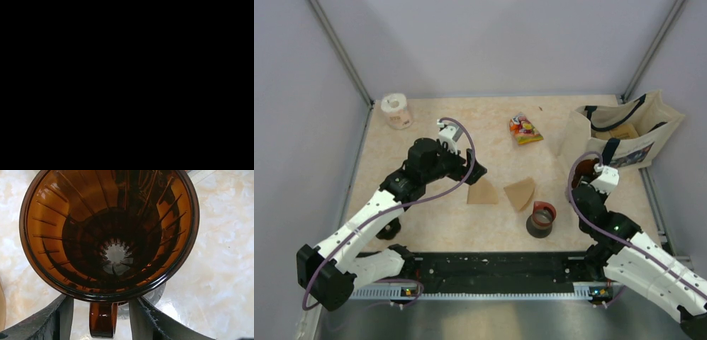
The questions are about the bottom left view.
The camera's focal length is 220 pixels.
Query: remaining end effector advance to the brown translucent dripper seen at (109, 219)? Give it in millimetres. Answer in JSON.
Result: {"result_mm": 63}
